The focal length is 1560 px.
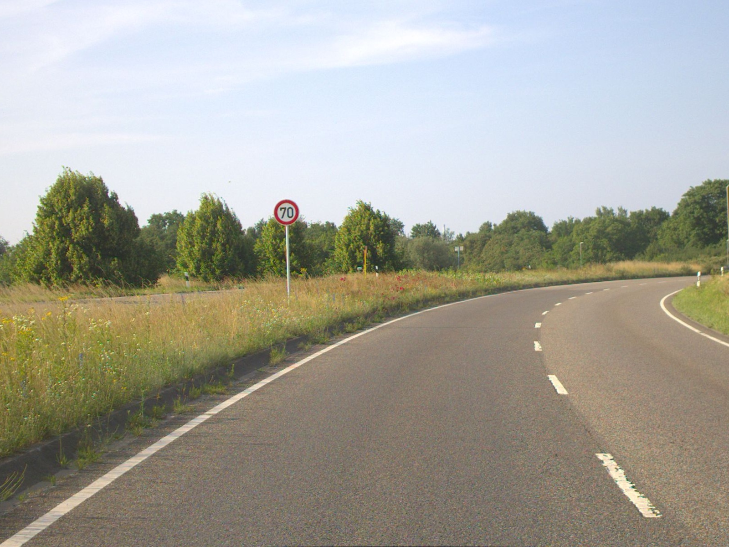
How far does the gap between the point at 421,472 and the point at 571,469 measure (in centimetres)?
116

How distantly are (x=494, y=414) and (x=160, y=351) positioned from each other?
483cm

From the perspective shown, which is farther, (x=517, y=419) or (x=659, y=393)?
(x=659, y=393)

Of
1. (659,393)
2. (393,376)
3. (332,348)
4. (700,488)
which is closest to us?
(700,488)

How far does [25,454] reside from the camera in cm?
1114

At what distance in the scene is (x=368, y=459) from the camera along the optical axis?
12.2 metres

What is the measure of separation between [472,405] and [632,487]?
19.6 ft

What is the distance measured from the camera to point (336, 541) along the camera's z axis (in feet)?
28.6

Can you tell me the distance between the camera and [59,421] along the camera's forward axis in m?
12.1

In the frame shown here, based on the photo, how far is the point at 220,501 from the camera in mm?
10171

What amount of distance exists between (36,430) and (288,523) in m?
3.08

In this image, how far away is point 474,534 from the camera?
29.4 feet

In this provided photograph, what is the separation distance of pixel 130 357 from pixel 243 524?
331 inches

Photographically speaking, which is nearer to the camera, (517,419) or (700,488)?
(700,488)

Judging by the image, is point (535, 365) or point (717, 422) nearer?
point (717, 422)

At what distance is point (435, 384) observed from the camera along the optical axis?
64.2 ft

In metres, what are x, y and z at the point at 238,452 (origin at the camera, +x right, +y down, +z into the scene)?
(-1.02, 1.44, 12.66)

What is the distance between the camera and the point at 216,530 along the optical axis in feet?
29.1

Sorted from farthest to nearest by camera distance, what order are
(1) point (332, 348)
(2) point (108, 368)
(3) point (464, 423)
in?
1. (1) point (332, 348)
2. (2) point (108, 368)
3. (3) point (464, 423)

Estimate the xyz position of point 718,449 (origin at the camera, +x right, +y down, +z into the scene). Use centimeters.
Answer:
(305, 150, 1340)

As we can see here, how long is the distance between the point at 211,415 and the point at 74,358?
1560mm

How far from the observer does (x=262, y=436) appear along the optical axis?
13.8 m

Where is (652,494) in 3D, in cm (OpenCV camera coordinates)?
(195, 149, 1057)
